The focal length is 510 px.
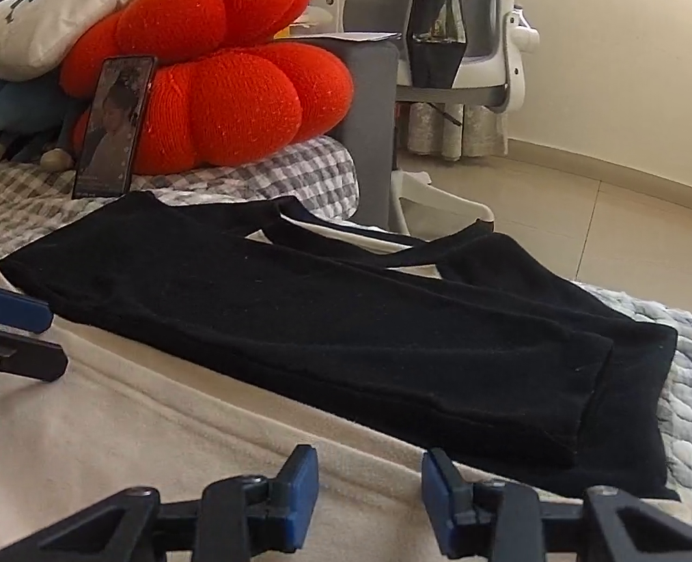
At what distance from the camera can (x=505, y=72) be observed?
103.0cm

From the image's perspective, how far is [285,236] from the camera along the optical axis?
0.339m

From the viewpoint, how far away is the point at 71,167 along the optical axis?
0.561 metres

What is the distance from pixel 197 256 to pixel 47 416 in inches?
6.51

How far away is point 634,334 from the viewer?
238 millimetres

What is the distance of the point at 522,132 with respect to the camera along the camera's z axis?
81.45 inches

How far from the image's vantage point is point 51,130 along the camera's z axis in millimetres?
715

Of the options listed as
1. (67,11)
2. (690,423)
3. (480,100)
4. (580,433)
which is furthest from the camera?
(480,100)

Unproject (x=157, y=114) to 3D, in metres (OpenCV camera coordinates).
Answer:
(-0.195, -0.176, 0.484)

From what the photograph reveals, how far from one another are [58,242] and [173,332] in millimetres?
159

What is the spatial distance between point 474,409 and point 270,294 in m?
0.135

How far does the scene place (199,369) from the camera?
0.220 m

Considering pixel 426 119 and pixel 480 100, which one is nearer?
pixel 480 100

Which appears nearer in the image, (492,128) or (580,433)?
(580,433)

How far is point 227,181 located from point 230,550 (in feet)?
1.736

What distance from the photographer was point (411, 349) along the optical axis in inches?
8.63

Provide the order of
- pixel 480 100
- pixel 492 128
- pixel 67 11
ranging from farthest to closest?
pixel 492 128 > pixel 480 100 > pixel 67 11

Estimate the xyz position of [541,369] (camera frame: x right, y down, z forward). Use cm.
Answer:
(8.5, 3.7, 20.7)

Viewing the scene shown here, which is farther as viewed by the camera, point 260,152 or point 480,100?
point 480,100

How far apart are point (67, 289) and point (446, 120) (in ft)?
6.074

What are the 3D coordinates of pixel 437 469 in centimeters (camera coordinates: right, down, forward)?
(2.1, 4.3, 11.0)

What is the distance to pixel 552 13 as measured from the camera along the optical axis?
5.876 ft

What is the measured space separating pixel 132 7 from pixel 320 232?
0.414 m
